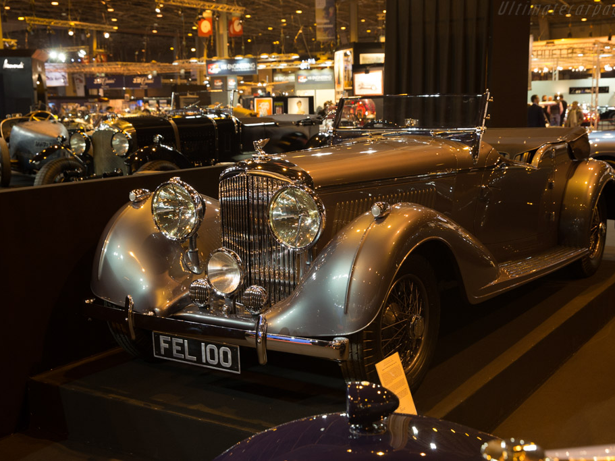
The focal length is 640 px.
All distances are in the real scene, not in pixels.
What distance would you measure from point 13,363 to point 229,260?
3.70 ft

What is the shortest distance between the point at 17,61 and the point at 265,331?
561 inches

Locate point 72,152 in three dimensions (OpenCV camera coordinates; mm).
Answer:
(-3062, -1012, 8462)

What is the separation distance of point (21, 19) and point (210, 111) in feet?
44.7

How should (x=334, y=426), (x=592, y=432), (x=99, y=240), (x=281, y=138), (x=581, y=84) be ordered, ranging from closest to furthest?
(x=334, y=426), (x=592, y=432), (x=99, y=240), (x=281, y=138), (x=581, y=84)

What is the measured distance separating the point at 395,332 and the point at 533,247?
1.86 meters

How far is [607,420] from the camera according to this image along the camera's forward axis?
2818mm

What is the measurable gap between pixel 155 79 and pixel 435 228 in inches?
1370

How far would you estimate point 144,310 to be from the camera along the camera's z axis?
288 cm

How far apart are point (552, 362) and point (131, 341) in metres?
2.14

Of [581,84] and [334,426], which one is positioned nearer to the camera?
[334,426]

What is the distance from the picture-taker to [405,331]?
271 centimetres

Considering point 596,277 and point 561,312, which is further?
point 596,277

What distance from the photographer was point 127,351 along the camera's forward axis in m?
3.24

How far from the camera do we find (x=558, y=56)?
57.7 ft

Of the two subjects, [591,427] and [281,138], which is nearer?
[591,427]

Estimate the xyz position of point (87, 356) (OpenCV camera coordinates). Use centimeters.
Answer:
(-114, 65, 335)

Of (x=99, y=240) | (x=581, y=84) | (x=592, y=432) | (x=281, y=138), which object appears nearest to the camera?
(x=592, y=432)

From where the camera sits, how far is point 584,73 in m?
22.0

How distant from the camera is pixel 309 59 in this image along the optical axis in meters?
23.3

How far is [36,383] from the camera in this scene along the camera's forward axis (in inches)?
118

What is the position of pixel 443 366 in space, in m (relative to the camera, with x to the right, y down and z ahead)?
(0.62, 0.62, 2.92)

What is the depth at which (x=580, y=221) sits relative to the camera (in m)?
4.28
